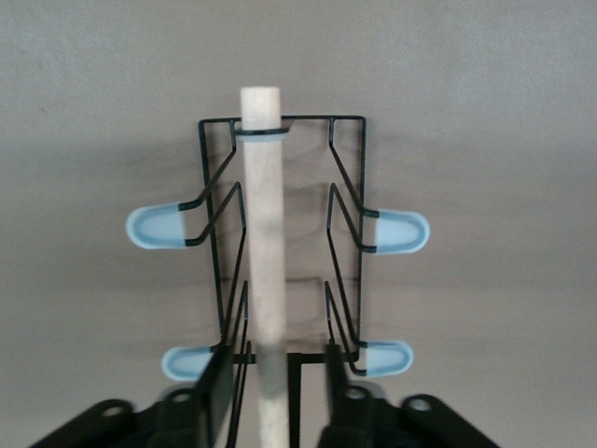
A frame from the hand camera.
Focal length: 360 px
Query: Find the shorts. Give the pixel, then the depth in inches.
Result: I'd need a view that shows the shorts, and this one doesn't.
